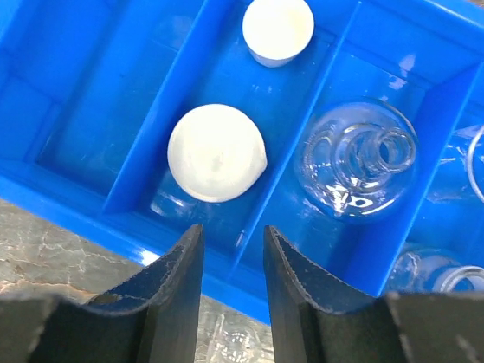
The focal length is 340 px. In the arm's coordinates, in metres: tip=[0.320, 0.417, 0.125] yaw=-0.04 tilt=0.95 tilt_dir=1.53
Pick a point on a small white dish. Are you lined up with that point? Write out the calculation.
Small white dish: pixel (216, 151)
Where the gripper would land, going straight down: (234, 225)
Offset right in the picture ≈ -0.012 m
Offset up in the picture ≈ 0.051 m
Picture right, in the arm's axes = (cos(yaw), sin(yaw)) = (cos(-0.04), sin(-0.04)) = (0.999, -0.040)
Picture up, in the arm's axes = (-sin(yaw), cos(yaw)) = (0.040, 0.999)
Move = offset right × picture right + offset up × picture up = -0.012 × (0.999, -0.040) + 0.051 × (0.040, 0.999) = (-0.010, 0.051) m
New position = tip + move = (0.320, 0.417) + (-0.010, 0.051) = (0.310, 0.468) m
Length of the move = √((-0.010)² + 0.051²) = 0.052 m
Lined up (within 0.02 m)? 0.052 ≥ 0.02, so no
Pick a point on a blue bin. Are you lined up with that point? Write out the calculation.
Blue bin: pixel (85, 68)
Where the gripper would land, going straight down: (234, 225)
Offset right in the picture ≈ -0.111 m
Offset up in the picture ≈ 0.119 m
Picture right, in the arm's axes = (cos(yaw), sin(yaw)) = (cos(-0.04), sin(-0.04)) = (0.999, -0.040)
Picture up, in the arm's axes = (-sin(yaw), cos(yaw)) = (0.040, 0.999)
Move = offset right × picture right + offset up × picture up = -0.111 × (0.999, -0.040) + 0.119 × (0.040, 0.999) = (-0.106, 0.123) m
New position = tip + move = (0.320, 0.417) + (-0.106, 0.123) = (0.214, 0.540) m
Length of the move = √((-0.106)² + 0.123²) = 0.162 m
Lined up (within 0.02 m)? 0.162 ≥ 0.02, so no
